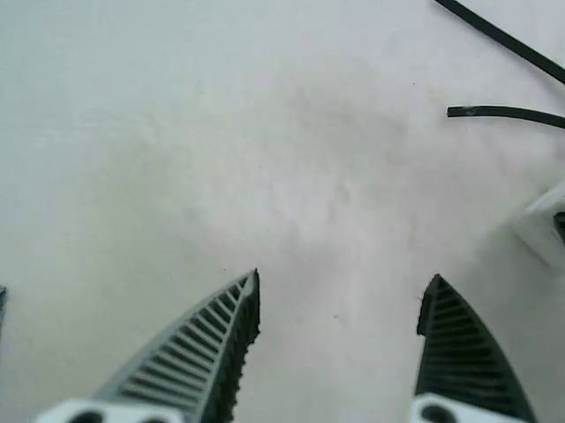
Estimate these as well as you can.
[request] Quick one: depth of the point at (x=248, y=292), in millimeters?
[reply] 114
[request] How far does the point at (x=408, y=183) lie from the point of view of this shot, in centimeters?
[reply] 18.4
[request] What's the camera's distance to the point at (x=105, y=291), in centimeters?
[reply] 20.5
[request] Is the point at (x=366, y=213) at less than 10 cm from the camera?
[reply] no
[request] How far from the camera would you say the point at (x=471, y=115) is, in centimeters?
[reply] 18.7
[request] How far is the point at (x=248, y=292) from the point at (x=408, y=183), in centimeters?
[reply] 10.4
